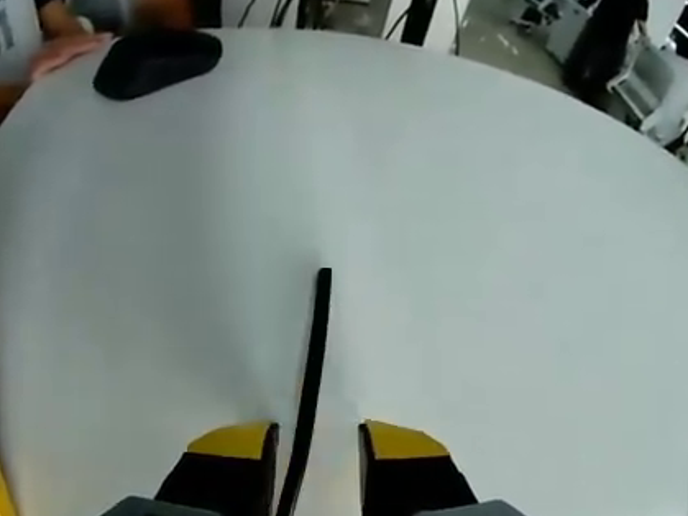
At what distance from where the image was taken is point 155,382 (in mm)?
116

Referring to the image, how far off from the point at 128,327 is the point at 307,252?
3.45 inches

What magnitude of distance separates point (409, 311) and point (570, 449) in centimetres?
12.3

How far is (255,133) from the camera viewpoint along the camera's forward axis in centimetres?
19.4

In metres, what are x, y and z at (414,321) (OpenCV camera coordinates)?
(0.032, 0.029, 0.155)

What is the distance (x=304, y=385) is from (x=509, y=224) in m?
0.157

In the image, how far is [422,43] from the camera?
415mm

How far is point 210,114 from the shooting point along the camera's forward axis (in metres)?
0.196

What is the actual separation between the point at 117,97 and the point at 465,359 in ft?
0.872

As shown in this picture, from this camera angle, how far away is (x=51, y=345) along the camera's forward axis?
0.356 feet

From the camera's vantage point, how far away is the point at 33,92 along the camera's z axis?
18.3 cm

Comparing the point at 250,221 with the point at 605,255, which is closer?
the point at 250,221

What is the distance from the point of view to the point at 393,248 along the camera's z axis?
0.172 metres

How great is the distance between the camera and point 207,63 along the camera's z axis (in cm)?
20.5

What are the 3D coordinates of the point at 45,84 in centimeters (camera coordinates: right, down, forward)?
(-25.5, -15.4, 18.9)

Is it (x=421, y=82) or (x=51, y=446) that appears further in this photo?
(x=421, y=82)

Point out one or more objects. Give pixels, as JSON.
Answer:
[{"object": "cable", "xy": [316, 359]}]

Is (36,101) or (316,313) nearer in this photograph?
(316,313)
